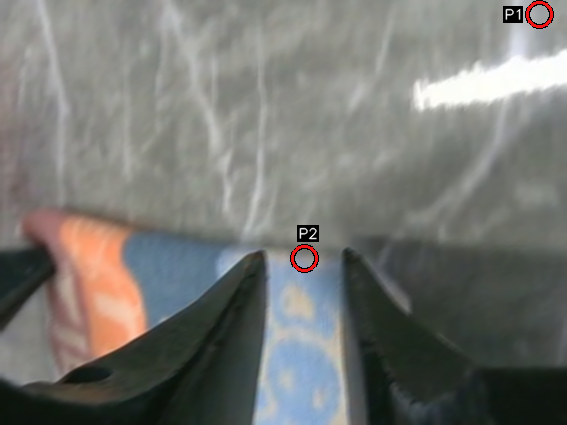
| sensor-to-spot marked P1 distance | 4.1 in |
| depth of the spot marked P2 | 6.6 in |
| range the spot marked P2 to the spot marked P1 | 3.6 in |
